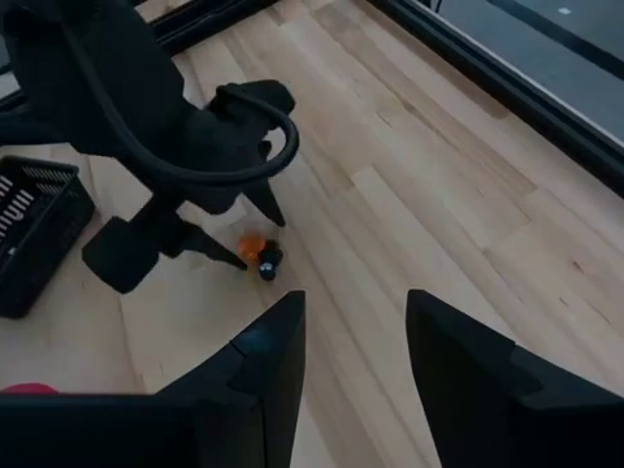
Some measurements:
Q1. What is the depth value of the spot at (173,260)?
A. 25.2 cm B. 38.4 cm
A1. B

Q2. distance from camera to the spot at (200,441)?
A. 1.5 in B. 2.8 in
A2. A

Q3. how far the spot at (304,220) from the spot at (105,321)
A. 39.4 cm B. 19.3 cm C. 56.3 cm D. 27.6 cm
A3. B

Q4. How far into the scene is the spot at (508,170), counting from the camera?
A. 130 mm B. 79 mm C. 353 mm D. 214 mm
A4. C

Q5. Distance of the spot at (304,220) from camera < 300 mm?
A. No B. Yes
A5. A

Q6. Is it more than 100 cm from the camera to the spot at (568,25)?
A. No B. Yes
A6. B

